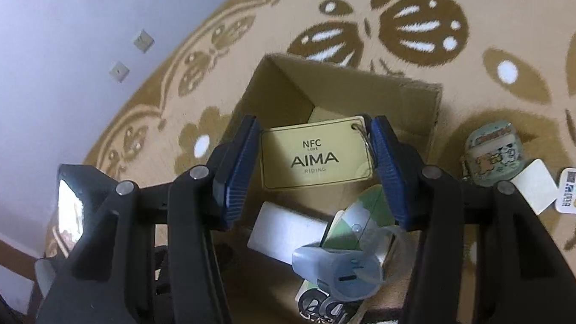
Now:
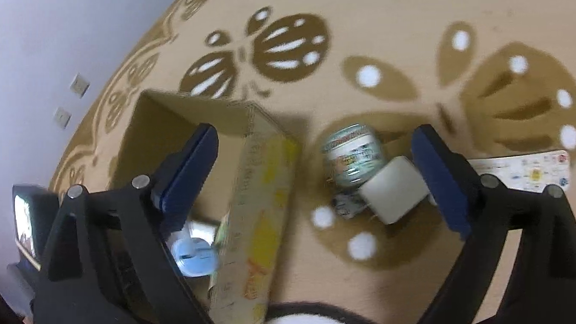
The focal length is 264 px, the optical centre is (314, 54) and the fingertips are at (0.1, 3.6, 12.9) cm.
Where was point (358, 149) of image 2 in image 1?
[504, 148]
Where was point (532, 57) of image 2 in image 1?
out of view
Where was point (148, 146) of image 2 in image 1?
[260, 114]
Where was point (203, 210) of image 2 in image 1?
[304, 200]
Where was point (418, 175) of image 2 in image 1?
[552, 181]
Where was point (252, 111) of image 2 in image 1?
[439, 91]
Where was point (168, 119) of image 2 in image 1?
[286, 89]
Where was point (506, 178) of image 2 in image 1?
out of view
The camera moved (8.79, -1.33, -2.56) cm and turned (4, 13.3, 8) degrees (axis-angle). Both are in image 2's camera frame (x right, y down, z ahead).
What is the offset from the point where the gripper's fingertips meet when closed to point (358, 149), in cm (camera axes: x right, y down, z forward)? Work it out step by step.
Match in image 1: (504, 148)
Lens distortion: too large to triangulate
Depth ≈ 22.2 cm
Right of the camera ≈ 3.9 cm
Down from the camera ≈ 8.5 cm
Offset = (right, down, depth) - fingertips = (3.9, 8.5, 22.2) - (0.1, 3.6, 12.9) = (3.8, 4.9, 9.3) cm
Would closing now pinch that exact spot? no
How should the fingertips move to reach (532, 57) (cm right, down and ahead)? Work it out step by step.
Match in image 1: out of view, so can't triangulate
Depth ≈ 22.2 cm
Right of the camera ≈ 24.8 cm
Down from the camera ≈ 0.3 cm
Offset = (right, down, depth) - fingertips = (24.8, 0.3, 22.2) - (0.1, 3.6, 12.9) = (24.7, -3.3, 9.3) cm
Would closing now pinch that exact spot? no
